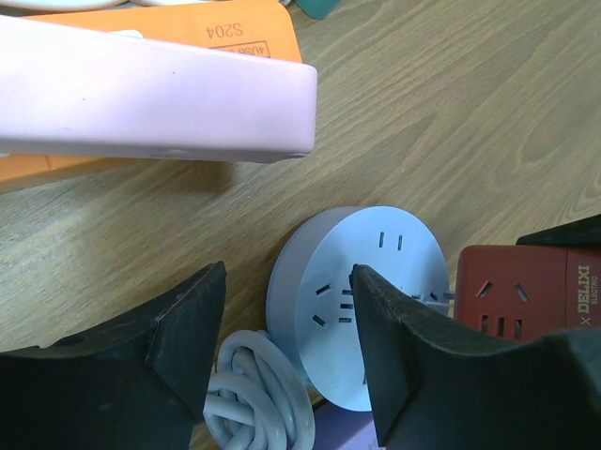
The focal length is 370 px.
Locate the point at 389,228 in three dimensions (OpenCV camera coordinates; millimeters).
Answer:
(42, -1, 179)

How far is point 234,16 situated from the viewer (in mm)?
144

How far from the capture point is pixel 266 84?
10.6 centimetres

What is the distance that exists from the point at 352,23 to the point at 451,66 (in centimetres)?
7.5

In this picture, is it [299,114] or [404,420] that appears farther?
[299,114]

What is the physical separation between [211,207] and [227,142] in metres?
0.08

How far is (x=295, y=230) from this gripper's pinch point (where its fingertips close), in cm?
4.7

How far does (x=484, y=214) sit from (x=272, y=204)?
154 mm

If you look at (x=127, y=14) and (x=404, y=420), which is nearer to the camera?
(x=404, y=420)

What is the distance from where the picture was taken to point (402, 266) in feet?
0.60

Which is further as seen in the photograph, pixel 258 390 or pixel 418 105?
pixel 418 105

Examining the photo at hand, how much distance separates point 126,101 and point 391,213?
126 mm

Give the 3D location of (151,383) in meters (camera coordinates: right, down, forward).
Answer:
(-0.032, 0.033, 0.078)

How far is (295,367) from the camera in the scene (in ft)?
0.53

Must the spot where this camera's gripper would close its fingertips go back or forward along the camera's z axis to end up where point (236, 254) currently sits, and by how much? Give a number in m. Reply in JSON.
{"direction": "forward", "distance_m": 0.032}

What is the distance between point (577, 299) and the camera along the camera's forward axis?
13.3 cm

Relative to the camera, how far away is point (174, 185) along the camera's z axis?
0.549 feet

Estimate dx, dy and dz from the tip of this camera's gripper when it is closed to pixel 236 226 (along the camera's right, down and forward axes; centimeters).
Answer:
(-2.7, -1.8, 3.1)

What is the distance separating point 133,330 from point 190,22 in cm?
11.5

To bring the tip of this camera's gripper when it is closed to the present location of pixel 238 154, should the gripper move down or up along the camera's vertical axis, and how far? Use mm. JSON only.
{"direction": "up", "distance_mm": 40}

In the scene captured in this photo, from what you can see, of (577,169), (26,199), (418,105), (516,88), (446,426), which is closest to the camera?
(446,426)

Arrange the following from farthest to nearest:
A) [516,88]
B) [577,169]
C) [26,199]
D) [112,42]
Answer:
1. [577,169]
2. [516,88]
3. [26,199]
4. [112,42]

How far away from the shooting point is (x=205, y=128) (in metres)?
0.10

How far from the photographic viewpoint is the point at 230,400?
152 millimetres

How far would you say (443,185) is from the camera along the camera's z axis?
235mm

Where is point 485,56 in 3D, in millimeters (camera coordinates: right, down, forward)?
(122, -117, 244)

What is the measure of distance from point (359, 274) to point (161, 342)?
0.245ft
